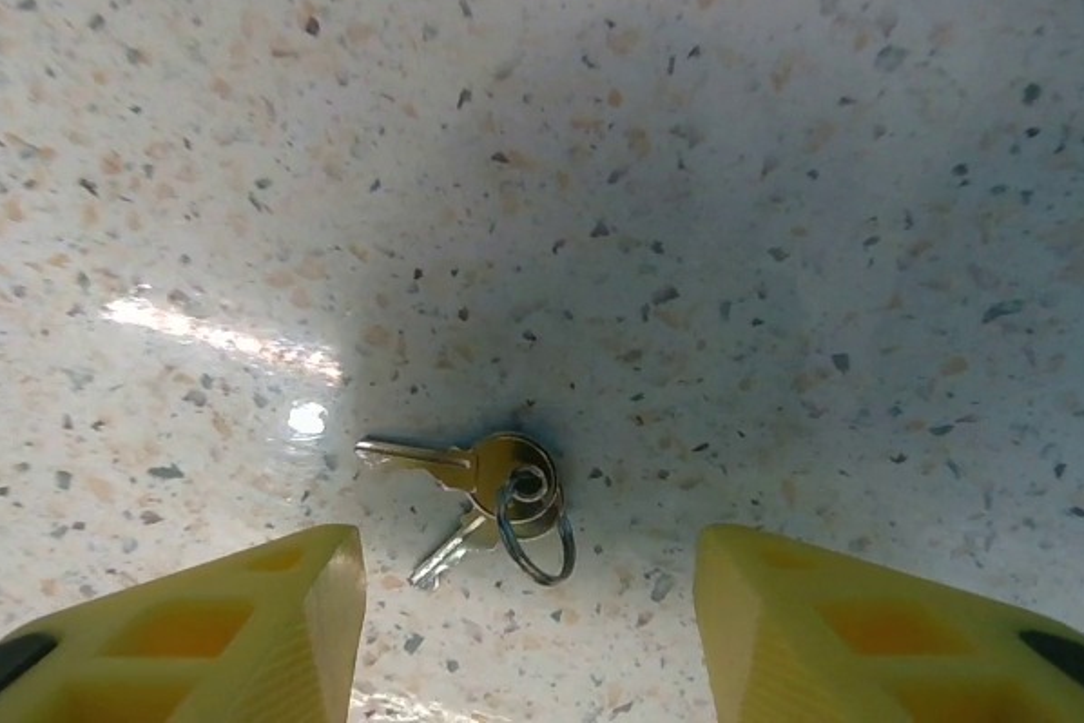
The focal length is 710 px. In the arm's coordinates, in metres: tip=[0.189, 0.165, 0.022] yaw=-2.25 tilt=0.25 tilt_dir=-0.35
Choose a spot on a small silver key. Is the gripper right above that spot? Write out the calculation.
Small silver key: at (475, 533)
Where the gripper would land: (534, 508)
Error right in the picture ≈ -0.010 m
Error up in the picture ≈ -0.005 m
Picture right, in the arm's axes = (cos(yaw), sin(yaw)) = (cos(-2.25), sin(-2.25)) = (-0.628, -0.778)
Picture up, in the arm's axes = (-sin(yaw), cos(yaw)) = (0.778, -0.628)
Move = error right * picture right + error up * picture up = -0.010 * (-0.628, -0.778) + (-0.005) * (0.778, -0.628) = (0.002, 0.011) m
Target = tip + move = (0.189, 0.165) + (0.002, 0.011) = (0.191, 0.176) m
Distance to move = sqrt(0.002^2 + 0.011^2) = 0.011 m
Lined up (within 0.02 m)? 0.011 < 0.02, so yes
